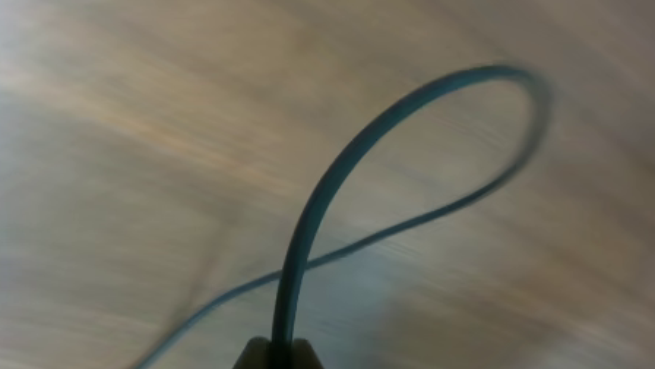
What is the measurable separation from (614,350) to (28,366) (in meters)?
0.460

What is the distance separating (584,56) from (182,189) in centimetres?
32.0

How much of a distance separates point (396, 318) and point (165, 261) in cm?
16.0

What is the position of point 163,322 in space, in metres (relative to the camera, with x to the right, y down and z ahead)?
(-0.089, 0.075, 0.248)

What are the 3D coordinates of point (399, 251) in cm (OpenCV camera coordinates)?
(4.7, 4.4, 31.7)

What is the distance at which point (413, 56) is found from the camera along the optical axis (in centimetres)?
30.8

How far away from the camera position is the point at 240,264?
26.6cm

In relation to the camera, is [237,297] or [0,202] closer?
[0,202]

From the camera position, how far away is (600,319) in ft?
1.389

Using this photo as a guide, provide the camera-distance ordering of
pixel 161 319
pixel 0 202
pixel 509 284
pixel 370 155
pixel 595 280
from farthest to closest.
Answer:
pixel 595 280, pixel 509 284, pixel 370 155, pixel 161 319, pixel 0 202

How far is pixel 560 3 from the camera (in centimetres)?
36.4

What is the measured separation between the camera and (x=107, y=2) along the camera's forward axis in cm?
22.1

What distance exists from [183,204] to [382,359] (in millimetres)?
171

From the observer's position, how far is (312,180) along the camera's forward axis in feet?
0.926

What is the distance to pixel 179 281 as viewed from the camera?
0.250m

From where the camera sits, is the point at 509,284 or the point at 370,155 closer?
the point at 370,155

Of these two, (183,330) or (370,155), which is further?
(370,155)

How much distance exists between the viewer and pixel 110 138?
227mm

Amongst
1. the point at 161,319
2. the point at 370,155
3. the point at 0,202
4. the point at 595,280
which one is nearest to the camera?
the point at 0,202

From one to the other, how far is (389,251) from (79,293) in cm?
18.6

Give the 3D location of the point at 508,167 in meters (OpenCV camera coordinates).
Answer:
(0.129, -0.012, 0.356)

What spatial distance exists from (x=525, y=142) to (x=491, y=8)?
0.099 m

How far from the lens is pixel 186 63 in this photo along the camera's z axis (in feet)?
0.793
